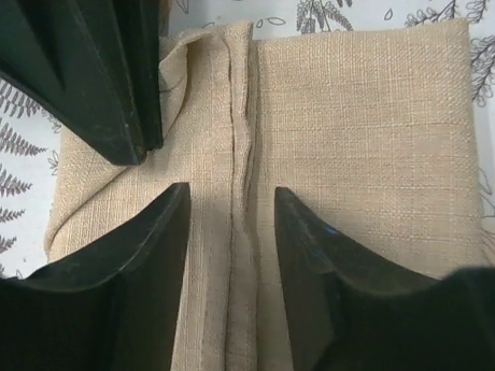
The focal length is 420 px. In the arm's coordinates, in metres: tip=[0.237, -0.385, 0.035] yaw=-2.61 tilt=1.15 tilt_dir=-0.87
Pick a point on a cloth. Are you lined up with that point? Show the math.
Cloth: at (354, 120)
Spot straight below the gripper: (234, 195)
Gap right in the image ≈ 0.044 m
Gap up in the image ≈ 0.025 m
Image right, in the arm's axes = (cos(yaw), sin(yaw)) = (cos(-2.61), sin(-2.61)) = (-0.862, -0.507)
Image up, in the arm's axes = (-sin(yaw), cos(yaw)) = (0.507, -0.862)
Move = gap right × image right + gap up × image up = 0.044 × (-0.862, -0.507) + 0.025 × (0.507, -0.862) = (-0.025, -0.044) m
Target = tip + move = (0.237, -0.385) + (-0.025, -0.044) = (0.212, -0.429) m
Length of the move = √((-0.025)² + (-0.044)²) = 0.051 m
Lined up (within 0.02 m)? 0.051 ≥ 0.02, so no
